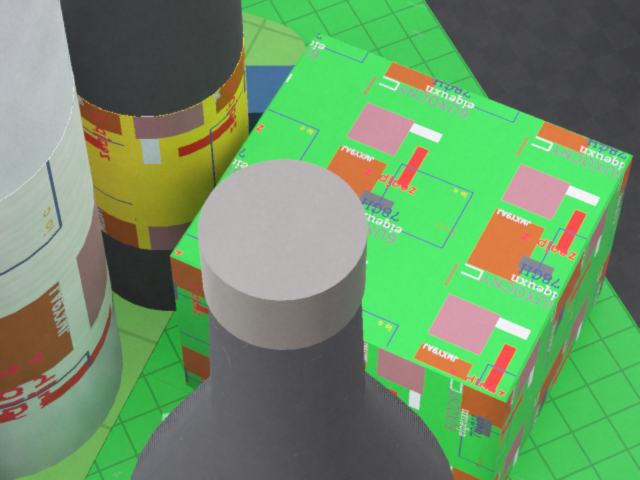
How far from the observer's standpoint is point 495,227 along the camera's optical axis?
592 mm

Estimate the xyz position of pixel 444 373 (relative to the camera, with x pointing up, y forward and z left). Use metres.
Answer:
(-0.040, 0.564, -0.037)

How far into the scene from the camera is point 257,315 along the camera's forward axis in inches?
12.98

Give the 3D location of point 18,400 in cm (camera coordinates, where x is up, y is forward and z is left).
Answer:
(-5.1, 59.6, 9.5)

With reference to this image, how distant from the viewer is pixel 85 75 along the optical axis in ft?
1.866

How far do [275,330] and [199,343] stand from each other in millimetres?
296

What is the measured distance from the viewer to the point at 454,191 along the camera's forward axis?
0.600 m

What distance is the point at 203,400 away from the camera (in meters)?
0.391

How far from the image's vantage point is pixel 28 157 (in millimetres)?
509

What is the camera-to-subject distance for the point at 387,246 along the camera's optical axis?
1.931 feet

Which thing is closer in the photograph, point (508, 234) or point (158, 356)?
point (508, 234)

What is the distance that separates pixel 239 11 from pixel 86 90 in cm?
5.3

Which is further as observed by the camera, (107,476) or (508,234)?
(107,476)

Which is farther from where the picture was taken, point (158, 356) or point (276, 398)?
point (158, 356)

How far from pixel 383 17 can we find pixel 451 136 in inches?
5.87

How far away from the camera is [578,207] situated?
0.597 meters

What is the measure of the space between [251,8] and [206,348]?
0.180 meters

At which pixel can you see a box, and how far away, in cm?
(443, 241), 59.0 cm
